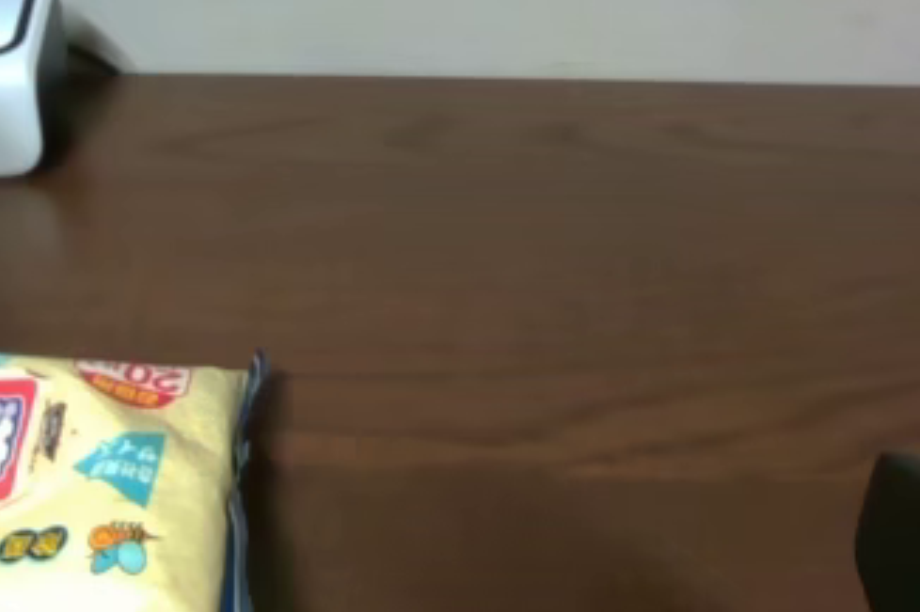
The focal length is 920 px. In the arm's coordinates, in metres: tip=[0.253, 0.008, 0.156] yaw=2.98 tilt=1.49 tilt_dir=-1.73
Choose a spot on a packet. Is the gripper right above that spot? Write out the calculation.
Packet: pixel (66, 458)
Going straight down, the gripper lands: below the picture
Offset right in the picture ~ -0.089 m
Offset up in the picture ~ 0.126 m
Picture right, in the arm's axes = (cos(yaw), sin(yaw)) = (cos(2.98), sin(2.98)) = (-0.987, 0.161)
Picture up, in the arm's axes = (-sin(yaw), cos(yaw)) = (-0.161, -0.987)
Move = offset right * picture right + offset up * picture up = -0.089 * (-0.987, 0.161) + 0.126 * (-0.161, -0.987) = (0.068, -0.139) m
New position = tip + move = (0.253, 0.008) + (0.068, -0.139) = (0.321, -0.131) m
Length of the move = sqrt(0.068**2 + (-0.139)**2) = 0.155 m
Lined up (within 0.02 m)? 0.155 >= 0.02, so no
